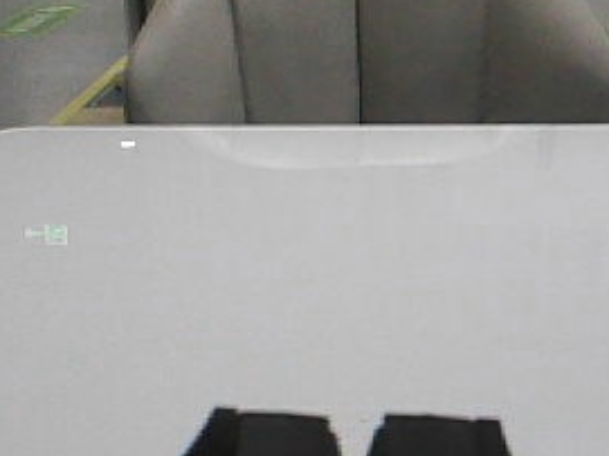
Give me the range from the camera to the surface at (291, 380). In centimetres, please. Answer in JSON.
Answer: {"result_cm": 52.1}
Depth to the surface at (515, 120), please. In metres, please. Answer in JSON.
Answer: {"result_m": 1.097}
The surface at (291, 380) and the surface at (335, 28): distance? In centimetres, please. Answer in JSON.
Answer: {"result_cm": 69.3}
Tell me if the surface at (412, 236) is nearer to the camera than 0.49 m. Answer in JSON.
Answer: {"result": false}
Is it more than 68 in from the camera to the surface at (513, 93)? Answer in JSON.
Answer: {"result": false}
